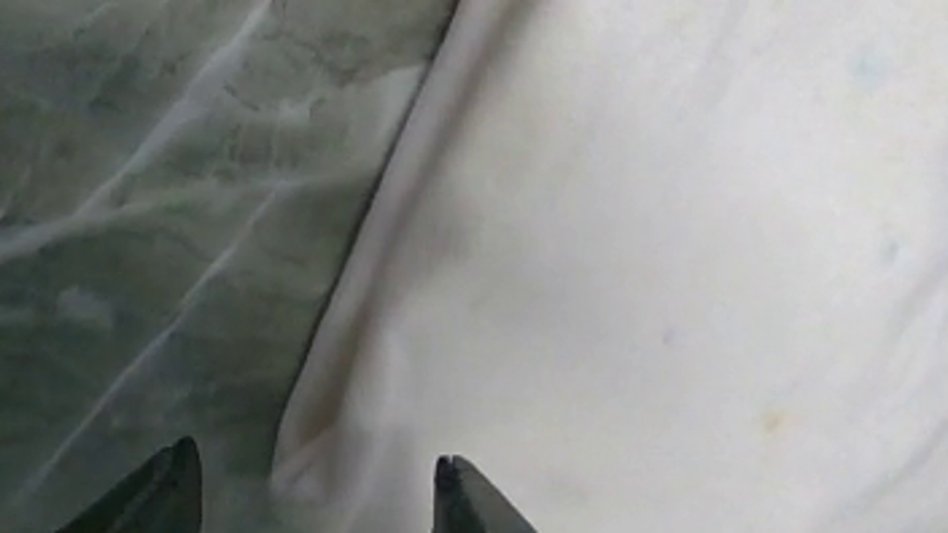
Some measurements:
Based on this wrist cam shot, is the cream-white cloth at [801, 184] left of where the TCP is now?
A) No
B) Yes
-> A
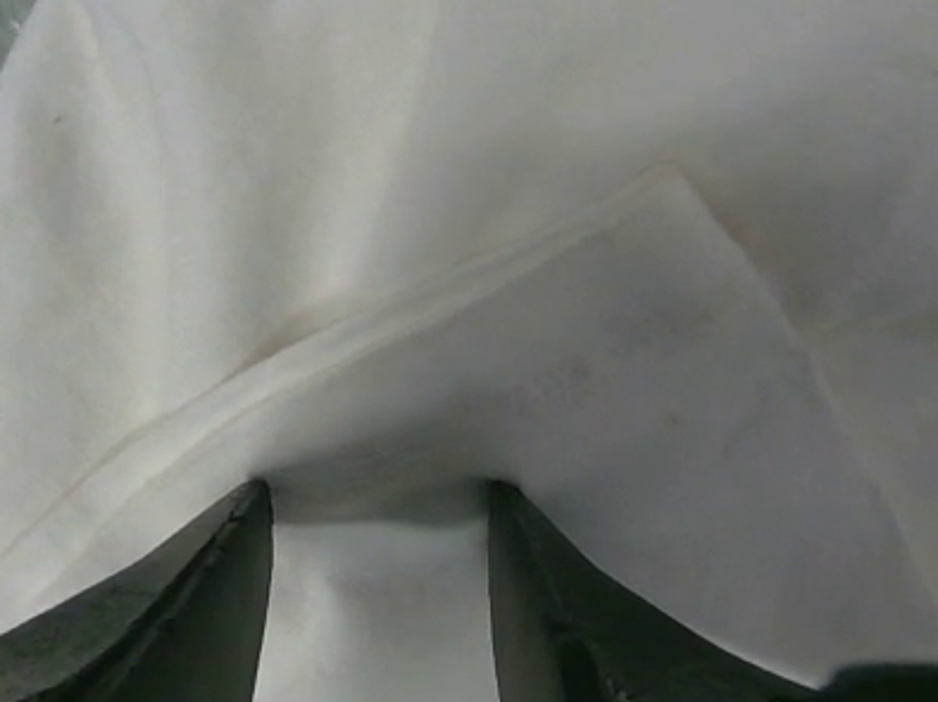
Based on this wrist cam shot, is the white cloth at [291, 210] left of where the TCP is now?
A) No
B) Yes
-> B
